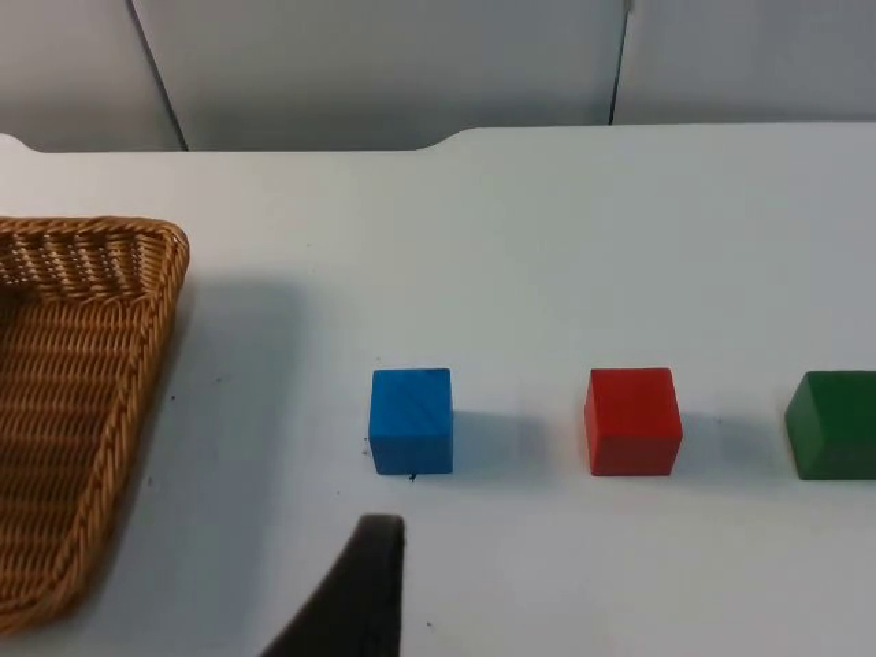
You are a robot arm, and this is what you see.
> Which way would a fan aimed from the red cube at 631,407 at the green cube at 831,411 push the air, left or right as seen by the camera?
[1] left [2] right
[2] right
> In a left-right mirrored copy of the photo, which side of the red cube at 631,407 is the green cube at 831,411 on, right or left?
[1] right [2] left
[2] left
